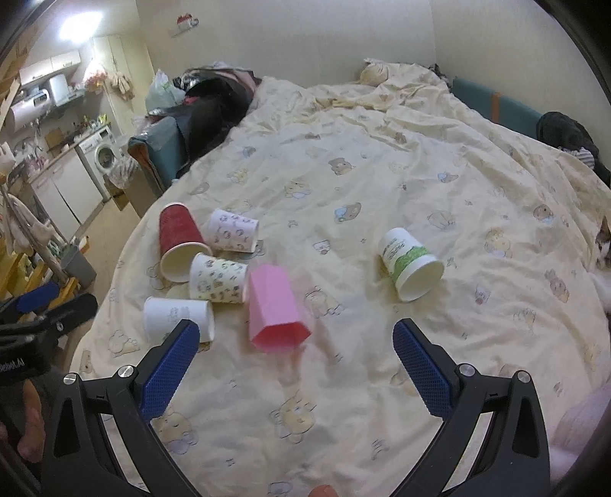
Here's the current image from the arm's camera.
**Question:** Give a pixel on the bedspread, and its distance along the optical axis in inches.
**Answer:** (382, 184), 17.1 inches

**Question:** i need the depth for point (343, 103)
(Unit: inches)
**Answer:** Point (343, 103) sits 36.8 inches from the camera.

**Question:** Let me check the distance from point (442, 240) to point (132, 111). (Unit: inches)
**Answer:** Measured point to point, point (442, 240) and point (132, 111) are 136.1 inches apart.

